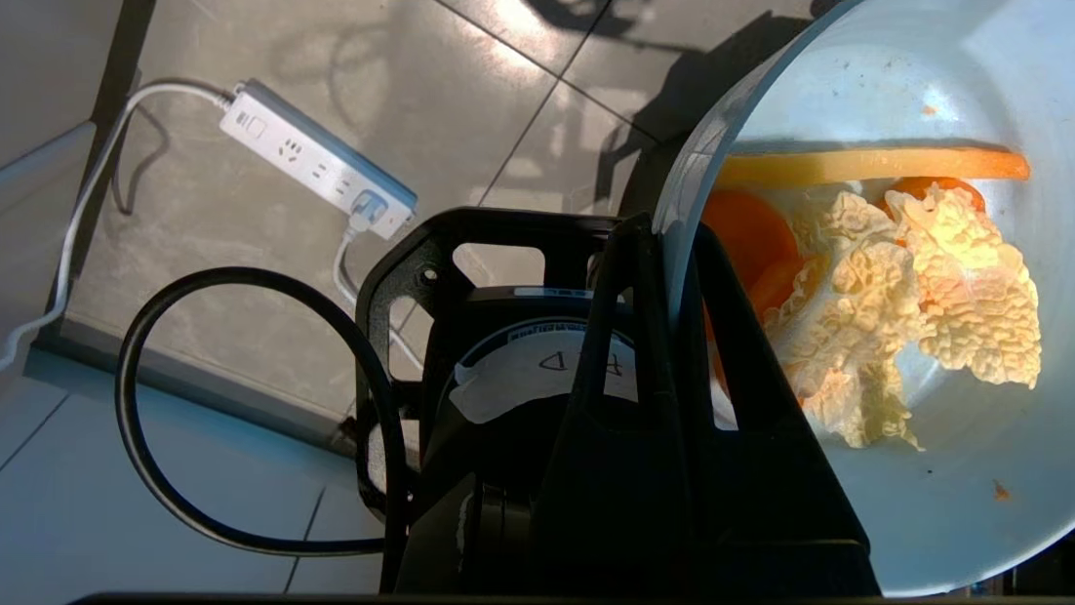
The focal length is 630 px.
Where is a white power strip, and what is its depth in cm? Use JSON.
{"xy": [266, 124], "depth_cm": 65.1}
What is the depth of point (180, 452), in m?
0.794
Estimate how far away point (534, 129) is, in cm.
70.0
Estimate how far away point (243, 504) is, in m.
0.790
